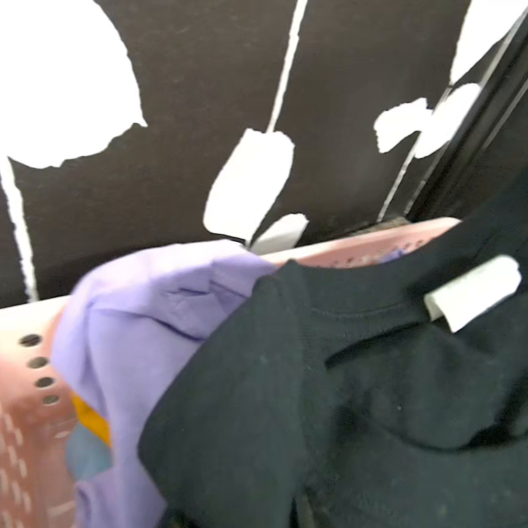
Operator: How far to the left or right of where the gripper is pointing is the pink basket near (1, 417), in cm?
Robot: left: 10.5
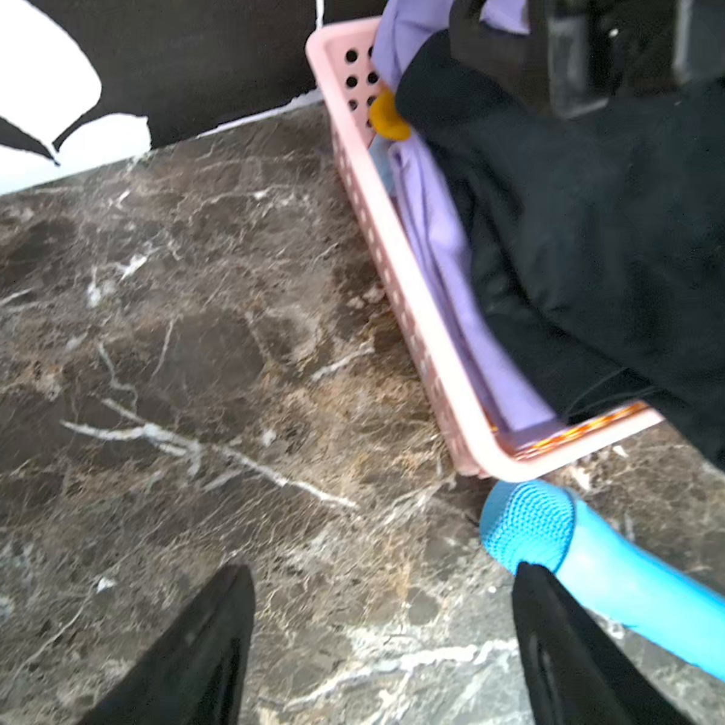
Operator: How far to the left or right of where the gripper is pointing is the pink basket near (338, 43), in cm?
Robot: left: 2.6
